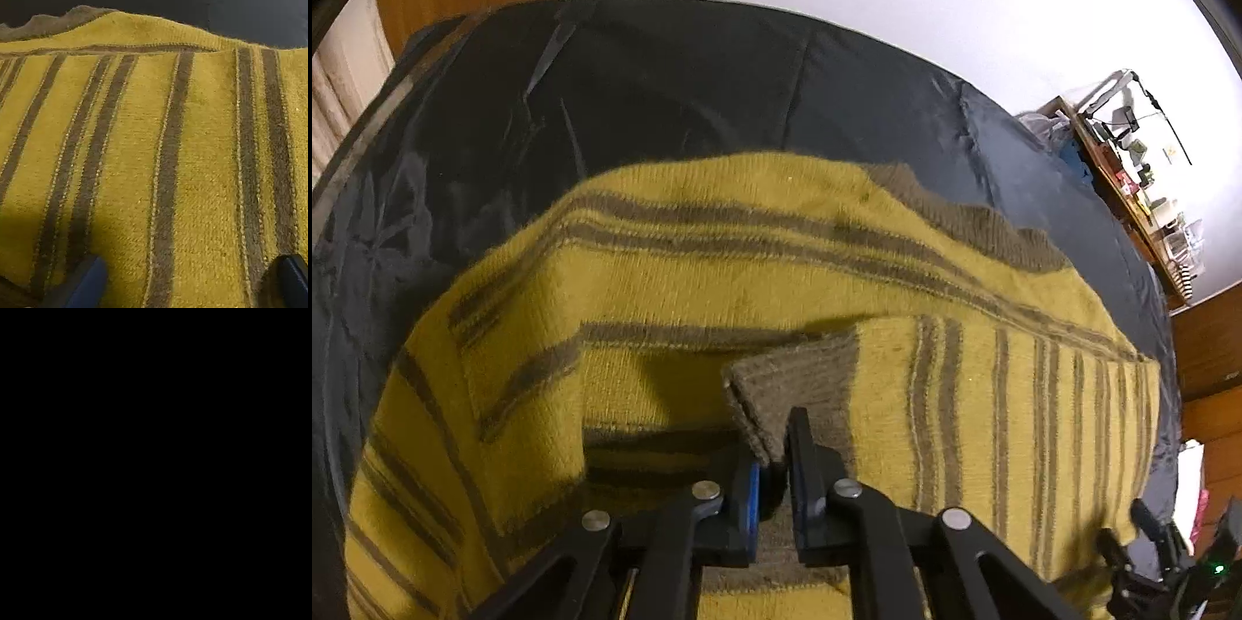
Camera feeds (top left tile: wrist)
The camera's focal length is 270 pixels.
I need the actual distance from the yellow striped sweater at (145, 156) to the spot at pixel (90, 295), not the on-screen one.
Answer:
approximately 7.1 cm
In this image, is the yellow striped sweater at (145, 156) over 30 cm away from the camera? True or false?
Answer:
false
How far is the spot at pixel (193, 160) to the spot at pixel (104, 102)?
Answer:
approximately 6.9 cm
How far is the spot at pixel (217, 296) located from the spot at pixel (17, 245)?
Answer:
approximately 9.8 cm
